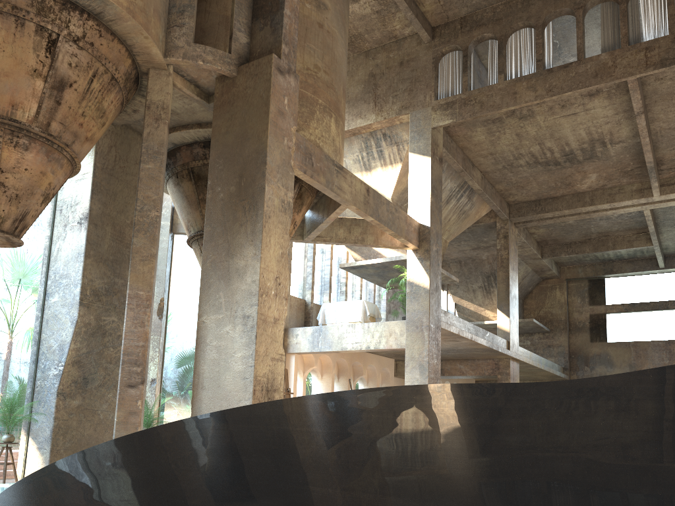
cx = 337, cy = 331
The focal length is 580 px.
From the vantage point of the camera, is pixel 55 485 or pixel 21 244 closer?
pixel 55 485

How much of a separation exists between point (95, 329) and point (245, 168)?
149 inches

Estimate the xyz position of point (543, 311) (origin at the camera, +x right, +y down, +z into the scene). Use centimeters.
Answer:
(1012, -98, 2847)

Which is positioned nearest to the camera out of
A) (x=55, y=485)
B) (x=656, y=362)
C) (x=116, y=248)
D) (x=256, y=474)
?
(x=256, y=474)

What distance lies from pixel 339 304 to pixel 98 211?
7959 mm

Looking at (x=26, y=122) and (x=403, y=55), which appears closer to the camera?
(x=26, y=122)

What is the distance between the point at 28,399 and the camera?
3360 centimetres

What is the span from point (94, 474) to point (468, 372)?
2034cm

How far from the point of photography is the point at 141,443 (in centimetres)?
103

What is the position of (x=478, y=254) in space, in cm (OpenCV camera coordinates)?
(608, -330, 2492)

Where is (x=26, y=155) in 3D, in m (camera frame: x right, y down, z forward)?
(-3.90, -2.21, 7.27)

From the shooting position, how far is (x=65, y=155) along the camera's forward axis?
7719 millimetres

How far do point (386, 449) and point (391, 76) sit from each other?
53.0 ft

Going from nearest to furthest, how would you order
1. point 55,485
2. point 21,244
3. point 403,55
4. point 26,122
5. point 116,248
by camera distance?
point 55,485
point 26,122
point 21,244
point 116,248
point 403,55

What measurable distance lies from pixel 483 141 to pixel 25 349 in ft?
123

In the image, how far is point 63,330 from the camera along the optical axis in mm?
9330

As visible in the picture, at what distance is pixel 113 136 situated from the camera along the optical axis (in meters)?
9.92

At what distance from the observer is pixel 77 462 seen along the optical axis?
0.94m

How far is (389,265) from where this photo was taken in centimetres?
1733

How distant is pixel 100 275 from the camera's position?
31.4ft

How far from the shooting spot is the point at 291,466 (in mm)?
757

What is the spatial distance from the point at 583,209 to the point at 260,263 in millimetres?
15348
